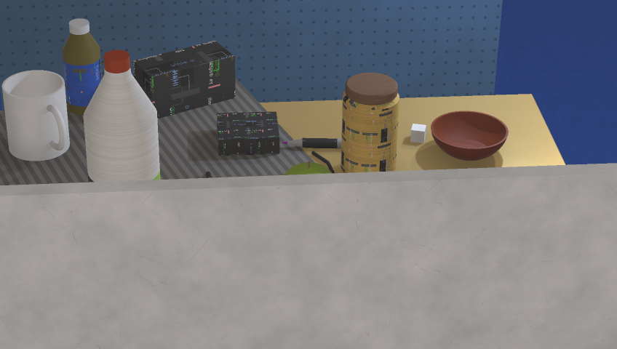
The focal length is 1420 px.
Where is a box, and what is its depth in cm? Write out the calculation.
Pixel: (187, 78)
Endpoints: (180, 49), (194, 108)
Span in pixels = sqrt((194 - 180)^2 + (108 - 49)^2) = 61 px
Physical span ≈ 9.4 cm
Distance from the camera = focal length * physical span / span in pixels = 1420 * 9.4 / 61 = 218.8 cm
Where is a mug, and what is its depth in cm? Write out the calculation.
Pixel: (36, 115)
Endpoints: (31, 71), (40, 160)
Span in pixels = sqrt((40 - 31)^2 + (160 - 71)^2) = 89 px
Physical span ≈ 13.5 cm
Distance from the camera = focal length * physical span / span in pixels = 1420 * 13.5 / 89 = 215.4 cm
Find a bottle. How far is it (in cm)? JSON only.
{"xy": [81, 66], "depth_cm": 213.6}
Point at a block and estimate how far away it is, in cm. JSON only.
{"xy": [418, 133], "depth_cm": 211.2}
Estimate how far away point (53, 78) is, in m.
2.08
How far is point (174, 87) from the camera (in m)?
2.16
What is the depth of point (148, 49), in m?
2.48
